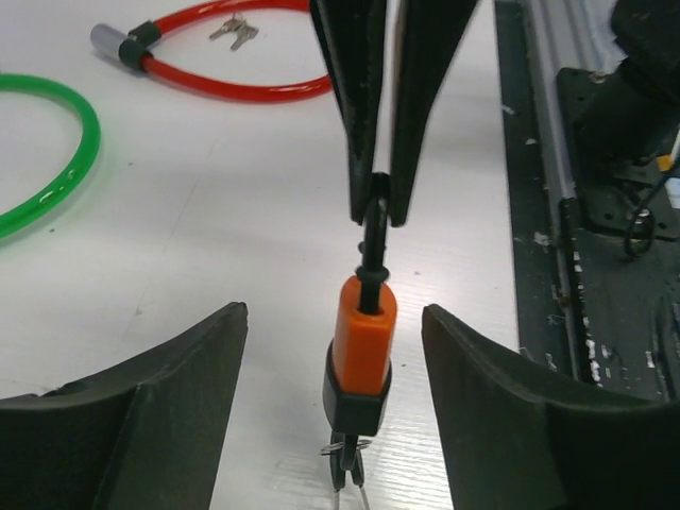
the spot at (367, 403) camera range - 13.3cm
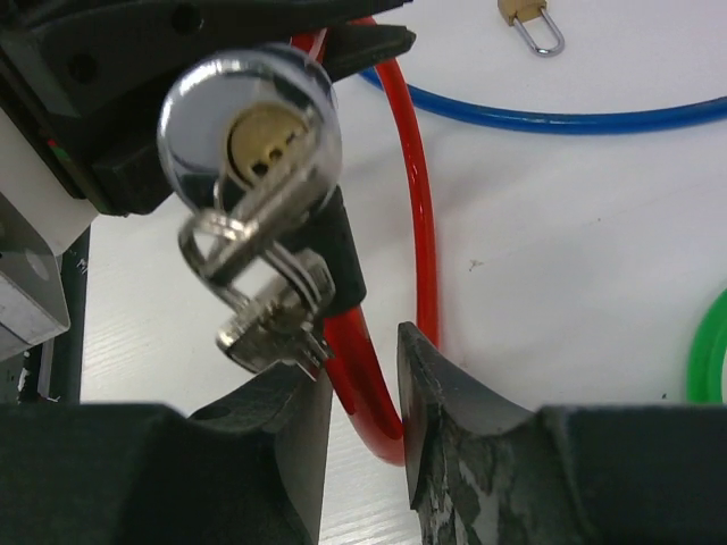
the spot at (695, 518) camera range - 2.9cm
